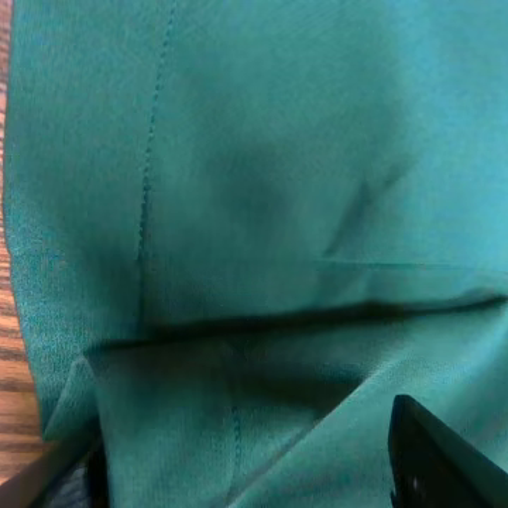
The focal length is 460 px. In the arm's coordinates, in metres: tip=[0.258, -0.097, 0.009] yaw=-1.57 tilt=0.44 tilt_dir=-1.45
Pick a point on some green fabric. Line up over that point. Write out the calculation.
Green fabric: pixel (291, 161)
Spot straight below the gripper: (256, 404)
Offset right in the picture ≈ 0.014 m
Offset up in the picture ≈ 0.048 m
Picture right, in the arm's axes = (cos(yaw), sin(yaw)) = (cos(-1.57), sin(-1.57)) = (0.001, -1.000)
Picture up, in the arm's axes = (-sin(yaw), cos(yaw)) = (1.000, 0.001)
Move = offset right · picture right + offset up · picture up = 0.014 · (0.001, -1.000) + 0.048 · (1.000, 0.001) = (0.048, -0.014) m
New position = tip + move = (0.258, -0.097) + (0.048, -0.014) = (0.306, -0.111) m
Distance to move = √(0.048² + (-0.014)²) = 0.050 m
Already lined up (within 0.02 m)? 0.050 ≥ 0.02, so no
